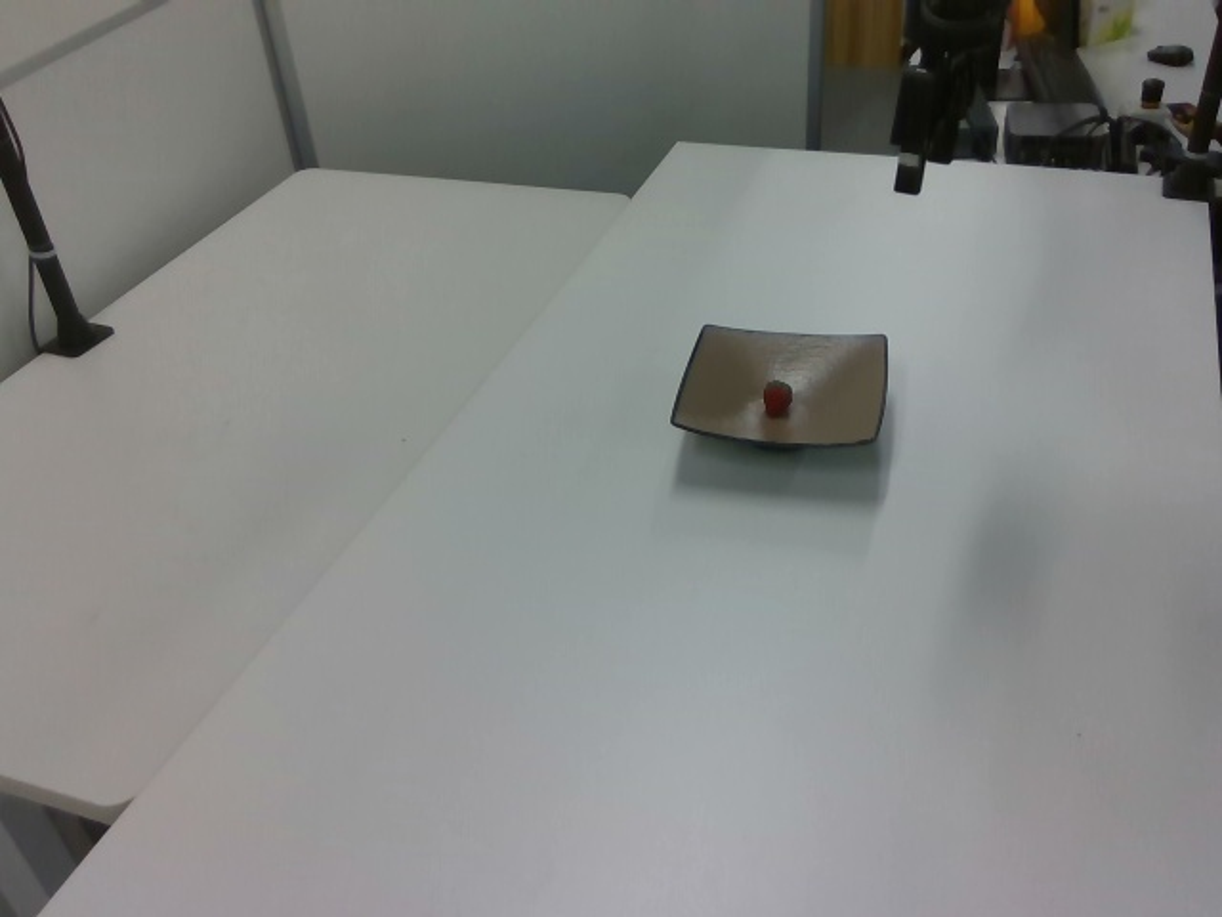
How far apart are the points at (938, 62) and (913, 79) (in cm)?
3.2
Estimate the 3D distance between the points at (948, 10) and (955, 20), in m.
0.009
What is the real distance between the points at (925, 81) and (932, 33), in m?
0.043
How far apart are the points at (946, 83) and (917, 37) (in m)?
0.044
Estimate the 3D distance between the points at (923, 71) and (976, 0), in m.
0.064
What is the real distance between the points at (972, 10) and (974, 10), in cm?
0.2
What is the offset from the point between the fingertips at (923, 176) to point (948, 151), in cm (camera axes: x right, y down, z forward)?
2.8, -2.8, 2.3
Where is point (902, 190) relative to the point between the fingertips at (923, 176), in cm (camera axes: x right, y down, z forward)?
-2.7, 2.0, -3.6
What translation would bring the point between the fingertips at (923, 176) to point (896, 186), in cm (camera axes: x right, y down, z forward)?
-3.2, 1.6, -3.5
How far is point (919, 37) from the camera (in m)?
0.932
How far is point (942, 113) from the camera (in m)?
0.947
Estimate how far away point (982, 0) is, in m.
0.904
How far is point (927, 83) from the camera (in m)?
0.912
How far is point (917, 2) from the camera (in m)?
0.925
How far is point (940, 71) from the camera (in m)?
0.931
